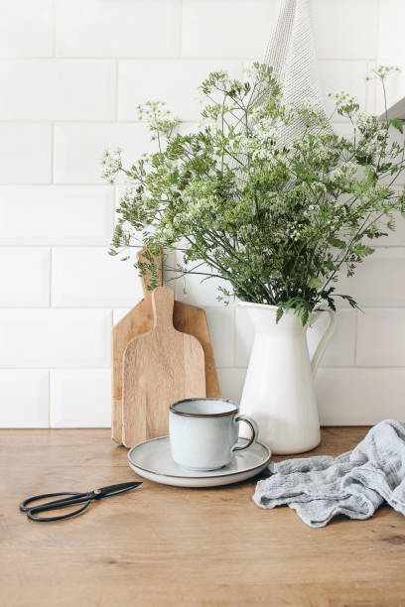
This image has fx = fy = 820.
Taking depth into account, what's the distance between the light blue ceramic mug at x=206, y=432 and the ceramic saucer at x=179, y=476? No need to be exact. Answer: 0.06 m
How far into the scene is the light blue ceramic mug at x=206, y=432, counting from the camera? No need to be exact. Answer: 0.95 m
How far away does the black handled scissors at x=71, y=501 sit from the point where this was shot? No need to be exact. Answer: 0.90 m
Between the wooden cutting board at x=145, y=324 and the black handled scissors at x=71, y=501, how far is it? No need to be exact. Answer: 0.33 m
